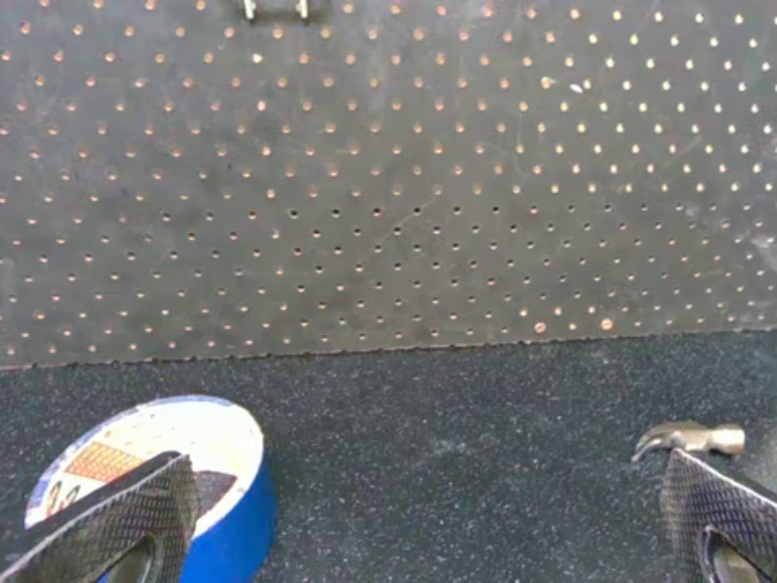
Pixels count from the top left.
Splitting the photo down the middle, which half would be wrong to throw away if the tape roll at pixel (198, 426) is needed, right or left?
Left
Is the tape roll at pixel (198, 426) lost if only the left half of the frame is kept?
No
